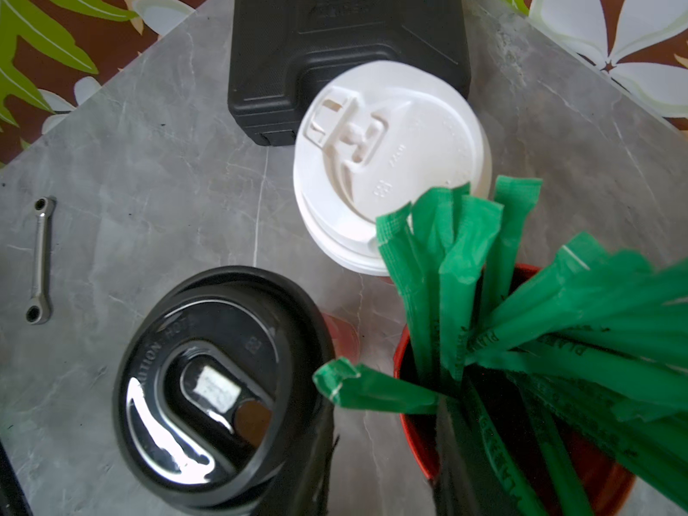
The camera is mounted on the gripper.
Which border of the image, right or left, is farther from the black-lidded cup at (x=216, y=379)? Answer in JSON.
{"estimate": "right"}
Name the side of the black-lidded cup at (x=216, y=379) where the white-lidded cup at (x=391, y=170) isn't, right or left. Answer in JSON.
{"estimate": "left"}
